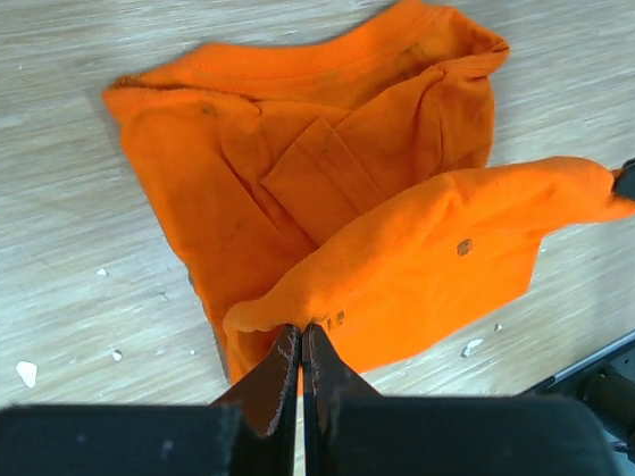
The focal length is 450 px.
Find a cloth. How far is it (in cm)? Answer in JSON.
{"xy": [320, 190], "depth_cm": 26.9}
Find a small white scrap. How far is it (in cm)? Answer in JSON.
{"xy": [25, 369], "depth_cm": 24.7}
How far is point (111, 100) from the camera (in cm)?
21.2
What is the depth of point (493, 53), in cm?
27.3
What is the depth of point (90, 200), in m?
0.23
